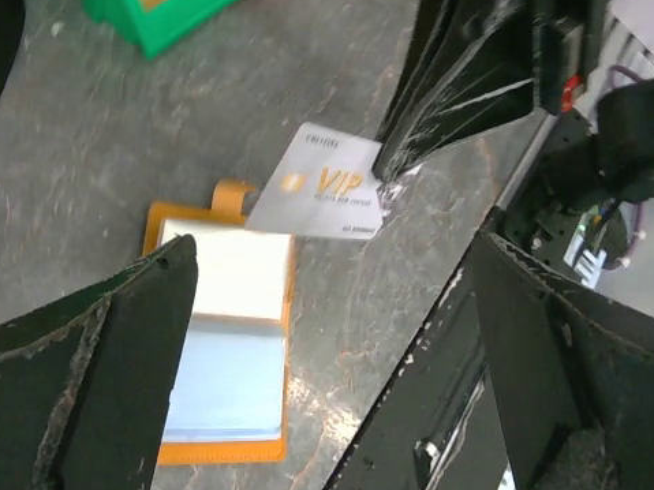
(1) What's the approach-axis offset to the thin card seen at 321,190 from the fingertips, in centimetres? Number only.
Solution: 6.6
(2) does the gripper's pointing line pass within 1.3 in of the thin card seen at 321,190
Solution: no
